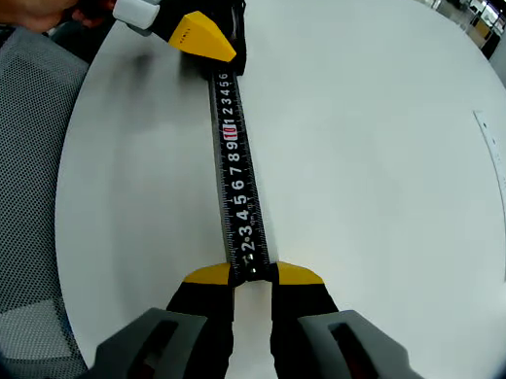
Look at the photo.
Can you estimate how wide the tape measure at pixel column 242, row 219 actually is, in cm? 2.2 centimeters
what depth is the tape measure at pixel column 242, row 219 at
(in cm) 11.4 centimeters
